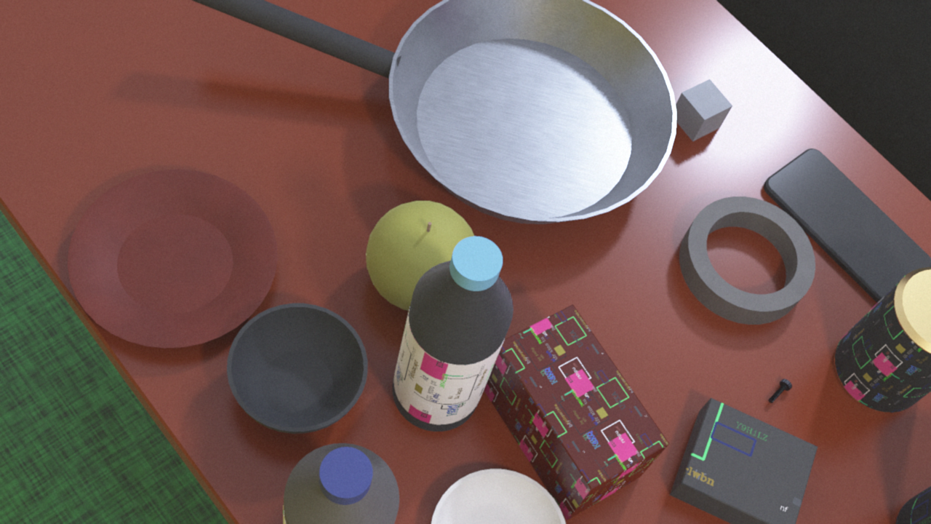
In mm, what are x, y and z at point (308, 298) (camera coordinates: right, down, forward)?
(-119, 28, 873)

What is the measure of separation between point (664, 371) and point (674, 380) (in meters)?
0.011

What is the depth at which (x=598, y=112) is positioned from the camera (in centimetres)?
99.4

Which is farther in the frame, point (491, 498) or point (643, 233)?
point (643, 233)

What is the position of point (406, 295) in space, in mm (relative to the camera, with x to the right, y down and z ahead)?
(-43, 25, 831)

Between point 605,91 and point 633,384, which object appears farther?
point 605,91

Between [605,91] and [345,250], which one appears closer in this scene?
[345,250]

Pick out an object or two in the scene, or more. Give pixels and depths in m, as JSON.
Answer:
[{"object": "plate", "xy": [172, 258], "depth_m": 0.868}, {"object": "can", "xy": [890, 348], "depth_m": 0.831}]

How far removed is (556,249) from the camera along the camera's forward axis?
0.925 metres

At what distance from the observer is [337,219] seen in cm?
91.0

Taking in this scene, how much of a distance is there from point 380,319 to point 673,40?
39.8cm

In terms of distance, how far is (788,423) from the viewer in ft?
2.889

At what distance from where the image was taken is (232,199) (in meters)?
0.889

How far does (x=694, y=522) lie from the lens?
0.831m

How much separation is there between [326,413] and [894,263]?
0.489 m

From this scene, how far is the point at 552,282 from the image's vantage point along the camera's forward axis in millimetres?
911

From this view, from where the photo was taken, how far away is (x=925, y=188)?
1.213 metres

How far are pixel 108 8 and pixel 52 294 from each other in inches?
38.02
